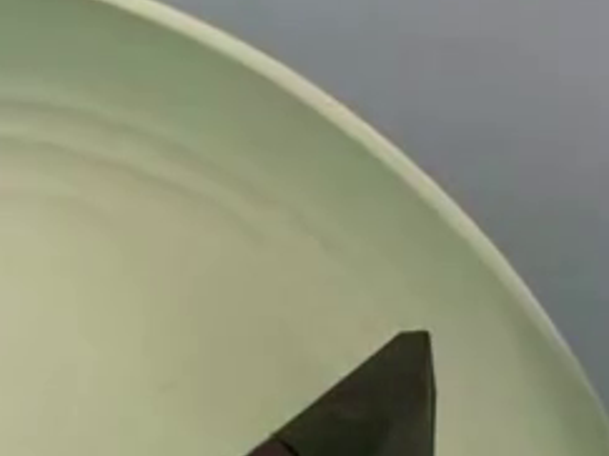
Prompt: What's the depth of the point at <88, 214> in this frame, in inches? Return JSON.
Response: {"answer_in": 6.3}

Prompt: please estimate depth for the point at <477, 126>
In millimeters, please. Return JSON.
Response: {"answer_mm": 157}

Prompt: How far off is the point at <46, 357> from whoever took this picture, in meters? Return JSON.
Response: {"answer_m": 0.164}

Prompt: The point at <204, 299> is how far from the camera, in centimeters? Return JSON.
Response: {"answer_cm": 15.6}

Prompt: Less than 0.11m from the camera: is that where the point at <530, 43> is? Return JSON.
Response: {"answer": false}

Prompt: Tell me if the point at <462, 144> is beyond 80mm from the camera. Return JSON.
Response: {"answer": true}

